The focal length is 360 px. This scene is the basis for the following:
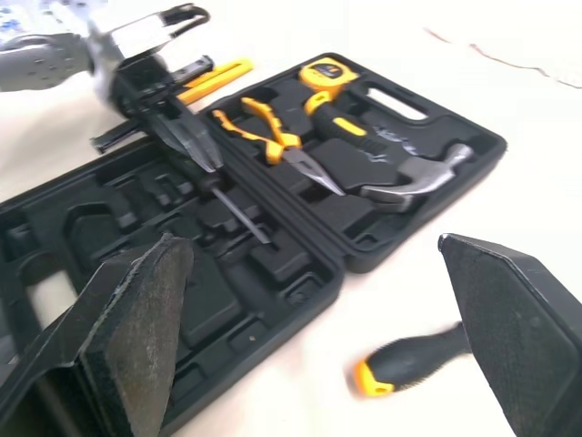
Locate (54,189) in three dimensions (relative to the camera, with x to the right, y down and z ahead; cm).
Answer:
(-20.3, -2.6, 30.1)

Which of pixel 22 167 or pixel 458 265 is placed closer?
pixel 458 265

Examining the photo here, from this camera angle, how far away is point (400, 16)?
1.756 ft

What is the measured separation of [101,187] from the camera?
307mm

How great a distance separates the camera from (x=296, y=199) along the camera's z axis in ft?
0.903

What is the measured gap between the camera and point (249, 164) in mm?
302

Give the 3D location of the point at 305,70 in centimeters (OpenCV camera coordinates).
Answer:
(1.5, -16.3, 38.6)

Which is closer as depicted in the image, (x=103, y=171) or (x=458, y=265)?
(x=458, y=265)

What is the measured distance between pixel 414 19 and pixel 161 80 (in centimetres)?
41.8

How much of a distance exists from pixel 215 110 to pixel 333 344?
248 millimetres

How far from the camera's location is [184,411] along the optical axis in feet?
0.612

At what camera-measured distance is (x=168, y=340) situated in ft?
0.265

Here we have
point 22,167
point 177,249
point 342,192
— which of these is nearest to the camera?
point 177,249

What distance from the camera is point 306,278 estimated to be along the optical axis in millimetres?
248

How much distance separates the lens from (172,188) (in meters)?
0.305

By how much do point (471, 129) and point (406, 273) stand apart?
15.7cm

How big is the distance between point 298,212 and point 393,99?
0.583ft

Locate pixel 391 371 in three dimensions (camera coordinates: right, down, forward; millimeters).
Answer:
(56, 84, 197)

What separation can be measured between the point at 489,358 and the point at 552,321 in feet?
0.073

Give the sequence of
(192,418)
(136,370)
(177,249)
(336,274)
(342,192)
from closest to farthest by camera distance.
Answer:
(136,370), (177,249), (192,418), (336,274), (342,192)

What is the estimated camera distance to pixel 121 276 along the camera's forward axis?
0.224 ft

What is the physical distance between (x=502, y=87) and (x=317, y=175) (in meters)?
0.273

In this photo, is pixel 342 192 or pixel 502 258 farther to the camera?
pixel 342 192
